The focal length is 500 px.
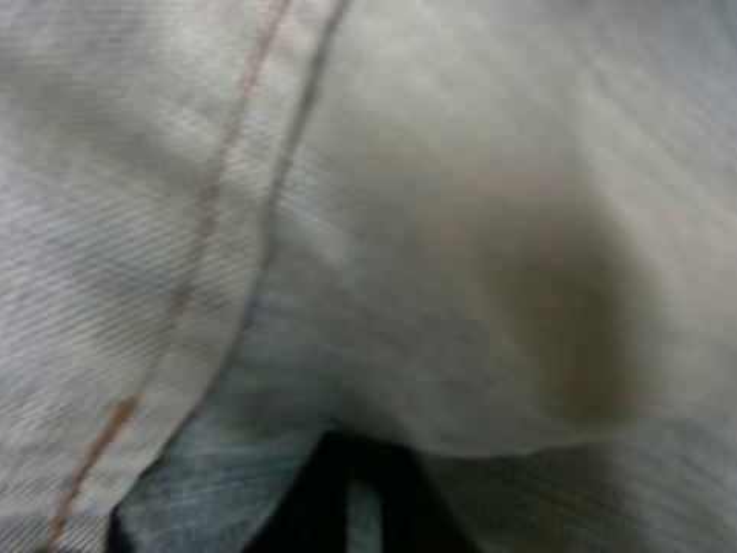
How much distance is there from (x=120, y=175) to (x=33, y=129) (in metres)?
0.013

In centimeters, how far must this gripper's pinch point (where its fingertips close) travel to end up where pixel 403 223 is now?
4.5

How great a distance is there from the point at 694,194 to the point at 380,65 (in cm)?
8.2

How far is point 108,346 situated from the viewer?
82 millimetres

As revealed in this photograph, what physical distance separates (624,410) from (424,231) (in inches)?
2.71

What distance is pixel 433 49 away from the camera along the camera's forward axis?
0.091 metres

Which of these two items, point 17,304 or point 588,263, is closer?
point 17,304

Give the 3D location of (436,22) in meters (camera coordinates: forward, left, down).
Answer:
(0.089, -0.012, -0.045)

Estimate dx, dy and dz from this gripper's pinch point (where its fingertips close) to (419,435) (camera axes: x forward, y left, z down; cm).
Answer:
(0.8, -1.2, -0.1)

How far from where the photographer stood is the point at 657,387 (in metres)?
0.121

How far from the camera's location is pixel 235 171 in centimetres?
8.4

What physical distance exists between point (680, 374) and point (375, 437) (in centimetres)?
7.9

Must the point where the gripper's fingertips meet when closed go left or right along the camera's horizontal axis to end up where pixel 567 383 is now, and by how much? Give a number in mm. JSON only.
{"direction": "right", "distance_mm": 46}

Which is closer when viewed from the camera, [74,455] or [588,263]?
[74,455]

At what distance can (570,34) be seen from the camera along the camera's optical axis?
98mm

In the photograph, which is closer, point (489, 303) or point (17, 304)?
point (17, 304)

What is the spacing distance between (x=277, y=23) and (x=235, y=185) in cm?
2.7

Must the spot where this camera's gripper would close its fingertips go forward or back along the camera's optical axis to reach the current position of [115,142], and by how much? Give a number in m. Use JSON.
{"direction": "back", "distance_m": 0.018}

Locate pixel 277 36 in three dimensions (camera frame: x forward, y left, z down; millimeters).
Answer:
(82, 15, -40)

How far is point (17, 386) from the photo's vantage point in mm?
79

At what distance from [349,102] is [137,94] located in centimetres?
3.4

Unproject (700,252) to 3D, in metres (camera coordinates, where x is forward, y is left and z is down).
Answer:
(0.120, -0.080, -0.006)

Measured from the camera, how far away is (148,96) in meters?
0.078

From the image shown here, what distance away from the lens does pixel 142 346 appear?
84 millimetres

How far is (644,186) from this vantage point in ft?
0.365
